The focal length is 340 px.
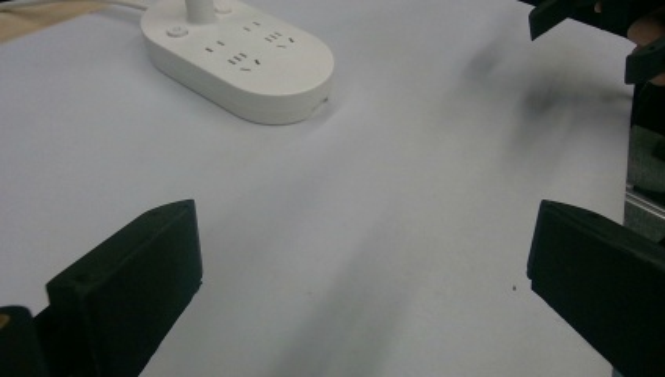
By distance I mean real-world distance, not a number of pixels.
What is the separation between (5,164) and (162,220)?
0.232 m

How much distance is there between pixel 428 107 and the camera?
312 mm

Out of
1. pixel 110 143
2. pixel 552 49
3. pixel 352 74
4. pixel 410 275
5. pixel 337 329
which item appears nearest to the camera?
pixel 337 329

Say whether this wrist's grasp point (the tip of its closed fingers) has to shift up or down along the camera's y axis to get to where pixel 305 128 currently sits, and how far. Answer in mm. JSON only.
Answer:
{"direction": "up", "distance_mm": 56}

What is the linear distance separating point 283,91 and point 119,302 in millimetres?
212

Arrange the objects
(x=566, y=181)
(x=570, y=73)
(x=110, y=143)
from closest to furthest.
(x=110, y=143)
(x=566, y=181)
(x=570, y=73)

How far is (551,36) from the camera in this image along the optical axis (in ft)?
1.383

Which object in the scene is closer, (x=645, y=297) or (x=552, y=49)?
(x=645, y=297)

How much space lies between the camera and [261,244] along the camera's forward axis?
0.211 meters

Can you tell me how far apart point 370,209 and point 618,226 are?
167 millimetres

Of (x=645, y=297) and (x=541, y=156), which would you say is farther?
(x=541, y=156)

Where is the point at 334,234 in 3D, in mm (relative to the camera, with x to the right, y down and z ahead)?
(1, 30, 222)

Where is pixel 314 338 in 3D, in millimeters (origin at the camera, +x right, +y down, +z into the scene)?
(-10, 80, 183)

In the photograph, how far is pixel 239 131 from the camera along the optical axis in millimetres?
265

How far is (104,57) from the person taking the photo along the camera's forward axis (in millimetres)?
298

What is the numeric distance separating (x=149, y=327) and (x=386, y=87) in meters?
0.296

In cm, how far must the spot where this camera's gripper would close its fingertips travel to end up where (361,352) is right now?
10.5

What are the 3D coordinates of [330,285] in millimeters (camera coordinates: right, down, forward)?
(-2, 57, 201)

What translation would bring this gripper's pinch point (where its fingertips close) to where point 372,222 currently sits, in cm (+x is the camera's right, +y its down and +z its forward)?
(1.7, 1.5, 11.8)

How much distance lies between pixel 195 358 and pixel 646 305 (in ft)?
0.586

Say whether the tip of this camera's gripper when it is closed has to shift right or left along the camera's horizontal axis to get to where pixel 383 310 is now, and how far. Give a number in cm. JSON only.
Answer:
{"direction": "right", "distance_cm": 2.0}

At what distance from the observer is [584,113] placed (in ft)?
1.100

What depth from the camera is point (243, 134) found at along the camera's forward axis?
0.263 metres

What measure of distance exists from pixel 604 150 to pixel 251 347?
33.7 cm

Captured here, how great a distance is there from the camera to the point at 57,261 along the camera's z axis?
190 mm

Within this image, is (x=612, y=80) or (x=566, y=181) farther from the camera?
(x=612, y=80)

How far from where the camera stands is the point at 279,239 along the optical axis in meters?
0.215
